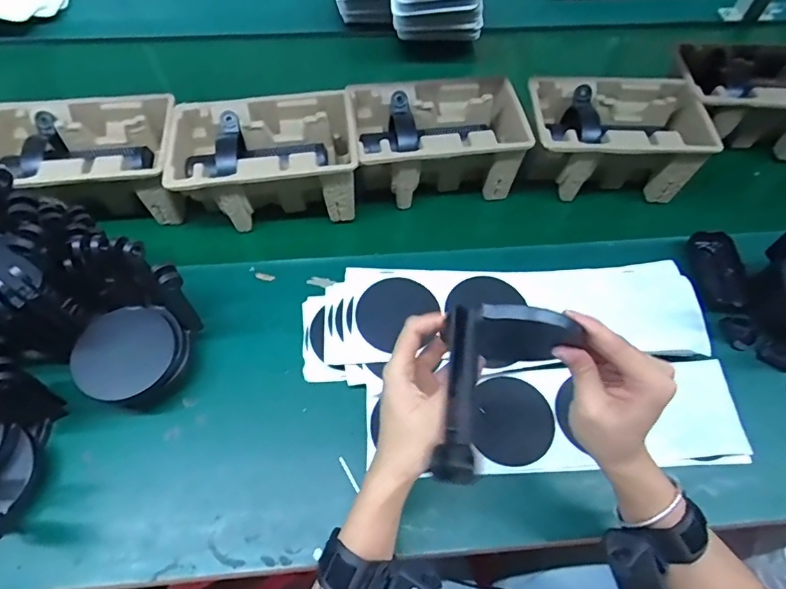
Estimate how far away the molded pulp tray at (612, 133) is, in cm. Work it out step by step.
Edge pixels: (537, 137), (721, 141)
True size ~ 25.1 cm
Apparent size = sqrt((721 - 537)**2 + (141 - 137)**2) = 184 px
Focal length ~ 480 px
Depth = focal length * true size / apparent size = 480 * 25.1 / 184 = 65.5 cm
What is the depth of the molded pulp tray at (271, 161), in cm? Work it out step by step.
Edge pixels: (164, 163), (357, 163)
True size ~ 25.3 cm
Apparent size = 357 - 164 = 193 px
Depth = focal length * true size / apparent size = 480 * 25.3 / 193 = 62.9 cm
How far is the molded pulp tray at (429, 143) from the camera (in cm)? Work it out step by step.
Edge pixels: (357, 142), (535, 142)
True size ~ 24.1 cm
Apparent size = 535 - 357 = 178 px
Depth = focal length * true size / apparent size = 480 * 24.1 / 178 = 65.0 cm
